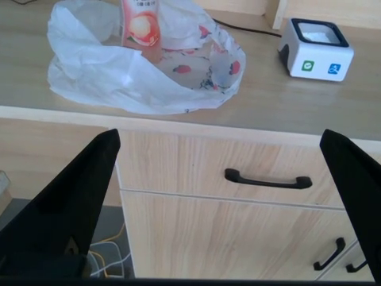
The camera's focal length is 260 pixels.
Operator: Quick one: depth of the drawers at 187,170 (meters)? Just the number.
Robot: 0.365
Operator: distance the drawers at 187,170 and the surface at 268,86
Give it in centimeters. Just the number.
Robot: 18.3
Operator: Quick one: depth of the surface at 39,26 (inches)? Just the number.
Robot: 20.6
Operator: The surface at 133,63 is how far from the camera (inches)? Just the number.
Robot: 10.4
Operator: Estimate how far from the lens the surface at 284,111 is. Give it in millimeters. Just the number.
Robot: 356
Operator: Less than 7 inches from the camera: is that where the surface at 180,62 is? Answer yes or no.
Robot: No.
